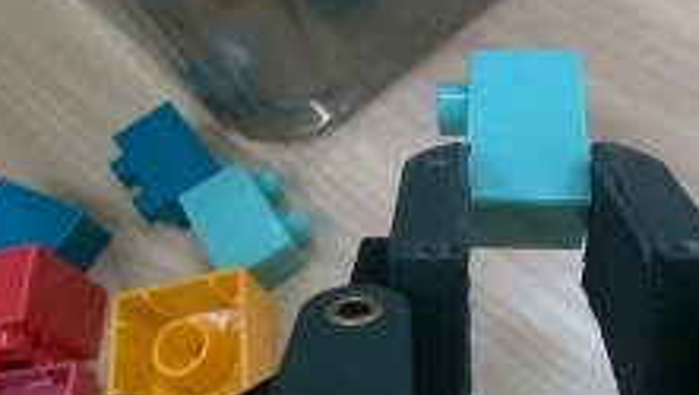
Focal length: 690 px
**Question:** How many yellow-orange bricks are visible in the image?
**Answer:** There is one yellow-orange brick visible.

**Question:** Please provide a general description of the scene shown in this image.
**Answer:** A black gripper holds a light teal toy brick above a pale wood-grain surface. Other toy bricks in dark blue, teal, red and yellow-orange lie on the left side of the view. A translucent grey container is partly visible at the top.

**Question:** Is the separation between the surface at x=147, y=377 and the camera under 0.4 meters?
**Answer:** Yes.

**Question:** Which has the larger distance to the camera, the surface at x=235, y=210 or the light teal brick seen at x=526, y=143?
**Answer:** surface at x=235, y=210

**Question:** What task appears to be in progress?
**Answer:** Picking up toy bricks.

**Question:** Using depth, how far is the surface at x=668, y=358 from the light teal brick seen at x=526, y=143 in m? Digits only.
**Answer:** 0.048

